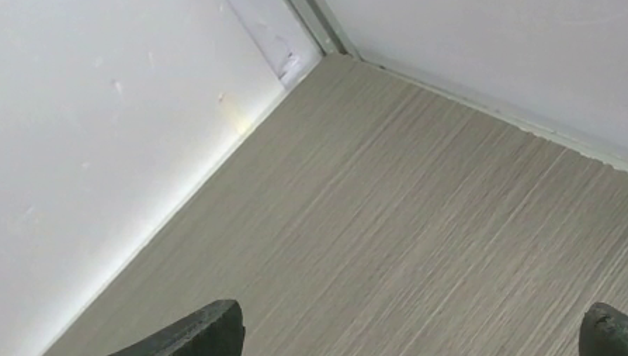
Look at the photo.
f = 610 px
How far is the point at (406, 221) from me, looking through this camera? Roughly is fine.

50 cm

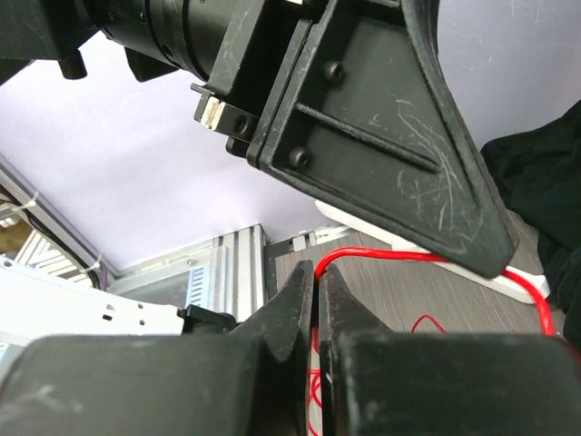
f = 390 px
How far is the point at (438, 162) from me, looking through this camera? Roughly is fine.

12 cm

